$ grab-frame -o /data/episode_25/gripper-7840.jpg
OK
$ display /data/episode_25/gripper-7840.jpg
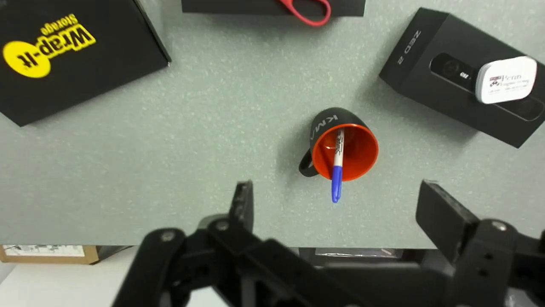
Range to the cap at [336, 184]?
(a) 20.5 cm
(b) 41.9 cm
(b) 41.9 cm
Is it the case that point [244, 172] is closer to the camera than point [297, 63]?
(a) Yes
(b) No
(b) No
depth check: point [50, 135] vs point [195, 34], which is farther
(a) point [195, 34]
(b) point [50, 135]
(b) point [50, 135]
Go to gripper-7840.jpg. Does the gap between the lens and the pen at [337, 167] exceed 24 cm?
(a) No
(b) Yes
(b) Yes
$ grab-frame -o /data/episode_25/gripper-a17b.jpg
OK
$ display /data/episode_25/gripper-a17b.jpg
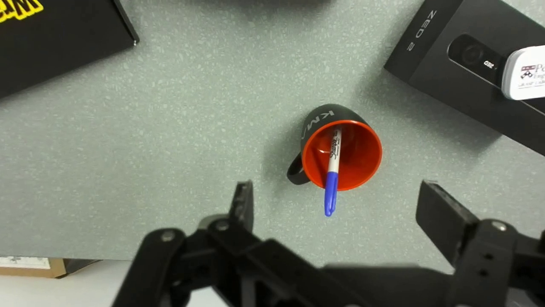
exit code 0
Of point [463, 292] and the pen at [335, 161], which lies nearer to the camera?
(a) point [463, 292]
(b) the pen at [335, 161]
(a) point [463, 292]
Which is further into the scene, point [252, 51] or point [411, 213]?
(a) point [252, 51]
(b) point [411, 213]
(b) point [411, 213]
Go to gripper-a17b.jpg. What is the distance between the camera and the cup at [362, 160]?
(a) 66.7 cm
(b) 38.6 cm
(b) 38.6 cm
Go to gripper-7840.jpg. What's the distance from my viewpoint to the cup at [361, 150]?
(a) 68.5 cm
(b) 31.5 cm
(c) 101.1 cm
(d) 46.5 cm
(d) 46.5 cm
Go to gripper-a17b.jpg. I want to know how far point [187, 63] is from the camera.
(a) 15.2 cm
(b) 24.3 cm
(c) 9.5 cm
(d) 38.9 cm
(d) 38.9 cm
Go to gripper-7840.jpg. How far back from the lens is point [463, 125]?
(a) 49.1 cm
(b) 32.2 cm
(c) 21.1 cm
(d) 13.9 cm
(a) 49.1 cm
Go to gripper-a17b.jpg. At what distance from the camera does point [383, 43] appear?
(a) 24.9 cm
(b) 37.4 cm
(b) 37.4 cm
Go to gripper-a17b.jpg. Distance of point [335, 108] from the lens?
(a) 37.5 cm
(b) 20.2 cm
(a) 37.5 cm
